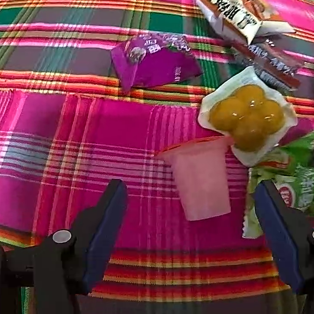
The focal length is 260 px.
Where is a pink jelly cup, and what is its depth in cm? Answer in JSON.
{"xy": [203, 178], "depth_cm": 13.7}
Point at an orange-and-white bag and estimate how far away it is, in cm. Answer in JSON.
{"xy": [241, 11], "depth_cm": 22.2}
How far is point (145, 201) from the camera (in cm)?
14.9
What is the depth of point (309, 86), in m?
0.247
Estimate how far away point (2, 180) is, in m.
0.133
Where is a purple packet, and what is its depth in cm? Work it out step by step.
Position in the image: (155, 63)
Edge pixels: (114, 70), (190, 50)
Span in pixels = √((190 - 114)² + (70 - 50)²) = 79 px
Real span ≈ 6.0 cm
Distance = focal length × real span / span in pixels = 260 × 6.0 / 79 = 19.7 cm
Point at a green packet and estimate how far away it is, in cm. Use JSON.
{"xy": [300, 181], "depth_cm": 13.9}
